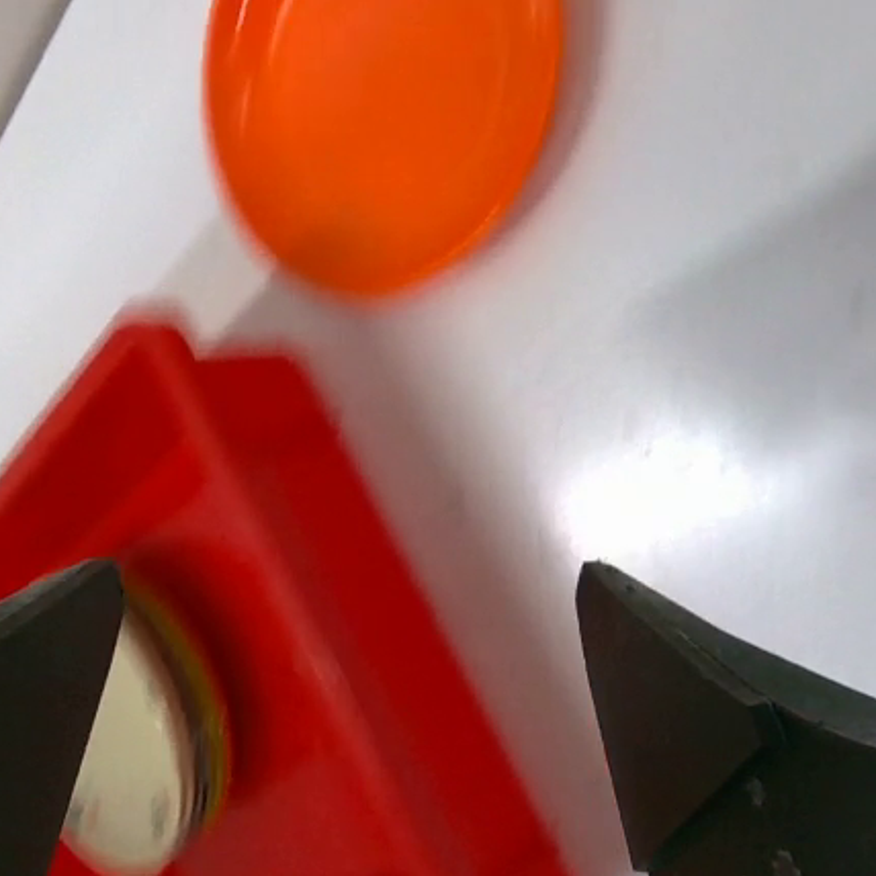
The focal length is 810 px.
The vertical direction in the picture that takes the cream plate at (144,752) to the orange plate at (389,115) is up.
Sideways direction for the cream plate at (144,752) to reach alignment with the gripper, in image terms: right.
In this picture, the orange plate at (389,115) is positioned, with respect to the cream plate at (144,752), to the right.
